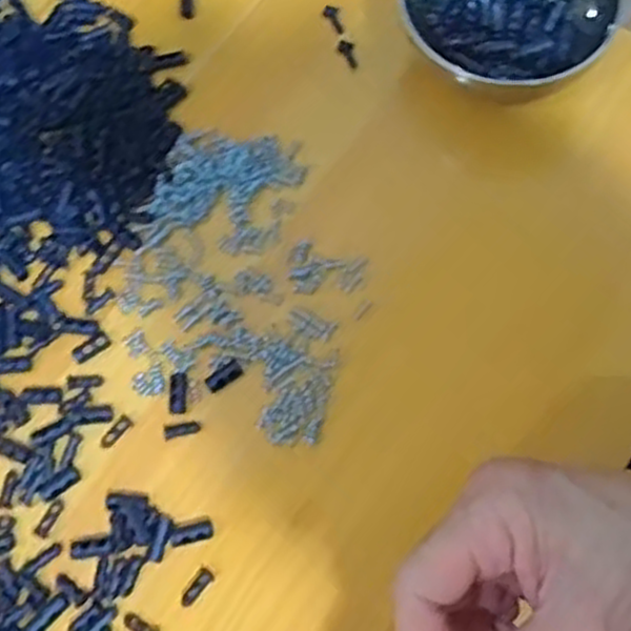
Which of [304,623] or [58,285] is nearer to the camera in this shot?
[304,623]

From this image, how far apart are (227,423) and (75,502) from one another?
7.5 cm

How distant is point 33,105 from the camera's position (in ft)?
1.40

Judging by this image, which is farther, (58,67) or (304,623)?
(58,67)

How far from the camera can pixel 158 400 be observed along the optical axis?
390mm

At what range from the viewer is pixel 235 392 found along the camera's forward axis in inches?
15.25

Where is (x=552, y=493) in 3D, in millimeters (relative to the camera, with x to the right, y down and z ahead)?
(74, 55, 254)

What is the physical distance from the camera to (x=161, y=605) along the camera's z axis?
367 mm

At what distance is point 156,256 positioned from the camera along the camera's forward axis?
1.347 ft

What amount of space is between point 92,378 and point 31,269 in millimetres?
67

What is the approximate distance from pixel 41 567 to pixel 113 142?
0.20 m

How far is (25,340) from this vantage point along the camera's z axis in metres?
0.41

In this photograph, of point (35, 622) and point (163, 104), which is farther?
point (163, 104)

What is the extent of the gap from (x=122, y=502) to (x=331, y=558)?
97 millimetres

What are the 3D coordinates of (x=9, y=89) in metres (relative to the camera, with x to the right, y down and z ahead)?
(-0.162, -0.120, 0.423)

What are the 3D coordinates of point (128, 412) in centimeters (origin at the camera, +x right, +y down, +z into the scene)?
(-8.7, 4.4, 39.1)

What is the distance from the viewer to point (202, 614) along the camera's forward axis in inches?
14.33

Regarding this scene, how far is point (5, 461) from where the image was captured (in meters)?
0.39

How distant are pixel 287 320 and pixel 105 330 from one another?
0.09 meters

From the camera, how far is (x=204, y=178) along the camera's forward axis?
414 millimetres

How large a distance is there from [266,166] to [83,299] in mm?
113
